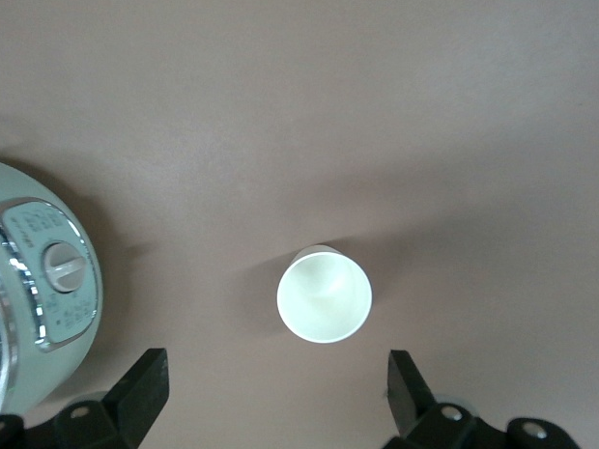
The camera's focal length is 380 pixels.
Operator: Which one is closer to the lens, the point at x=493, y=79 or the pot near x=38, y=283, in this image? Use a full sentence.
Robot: In the comparison between the point at x=493, y=79 and the pot near x=38, y=283, the closer to the camera is the pot near x=38, y=283.
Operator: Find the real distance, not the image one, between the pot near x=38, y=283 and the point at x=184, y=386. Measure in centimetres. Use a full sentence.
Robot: The estimated distance from the point at x=184, y=386 to the pot near x=38, y=283 is 19.7 cm.
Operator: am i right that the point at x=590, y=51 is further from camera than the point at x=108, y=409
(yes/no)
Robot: Yes.
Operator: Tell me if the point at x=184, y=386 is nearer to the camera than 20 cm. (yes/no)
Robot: No.
